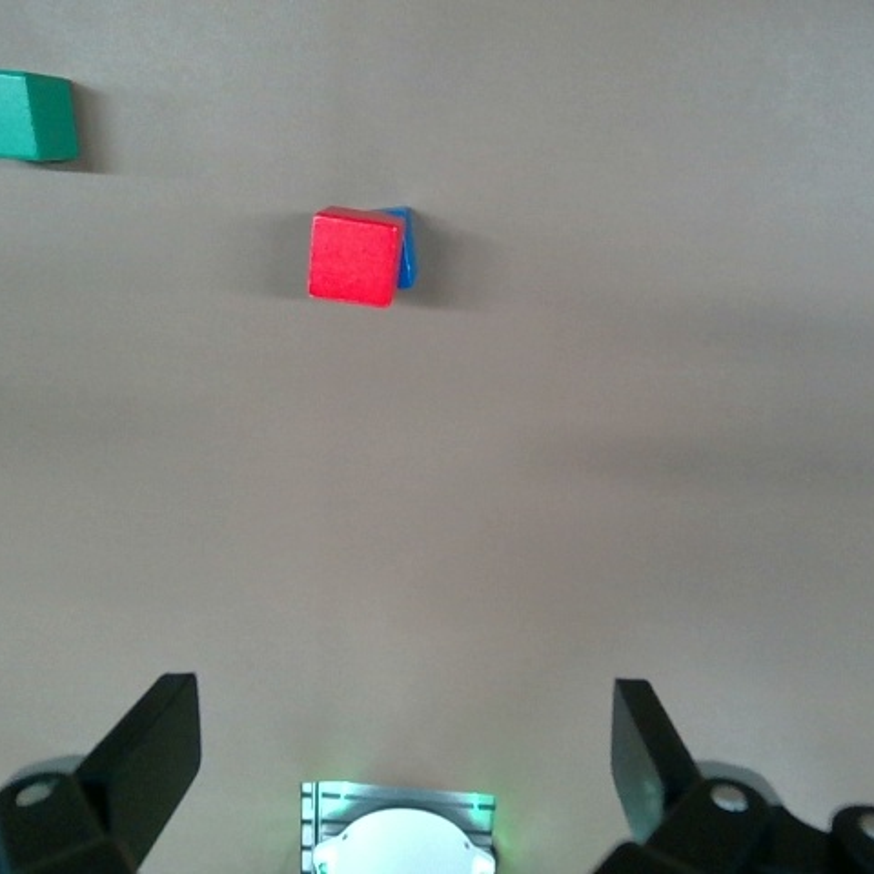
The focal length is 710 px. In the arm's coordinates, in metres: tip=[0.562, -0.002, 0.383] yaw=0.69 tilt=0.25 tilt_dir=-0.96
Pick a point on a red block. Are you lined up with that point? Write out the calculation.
Red block: at (355, 244)
Spot straight below the gripper: (449, 335)
Gap right in the picture ≈ -0.052 m
Gap up in the picture ≈ 0.075 m
Picture right, in the arm's axes = (cos(yaw), sin(yaw)) = (cos(0.69), sin(0.69)) = (0.771, 0.637)
Picture up, in the arm's axes = (-sin(yaw), cos(yaw)) = (-0.637, 0.771)
Move = gap right × picture right + gap up × picture up = -0.052 × (0.771, 0.637) + 0.075 × (-0.637, 0.771) = (-0.088, 0.025) m
Goal = tip + move = (0.562, -0.002) + (-0.088, 0.025) = (0.474, 0.023) m
Length of the move = √((-0.088)² + 0.025²) = 0.091 m
Lined up (within 0.02 m)? 0.091 ≥ 0.02, so no
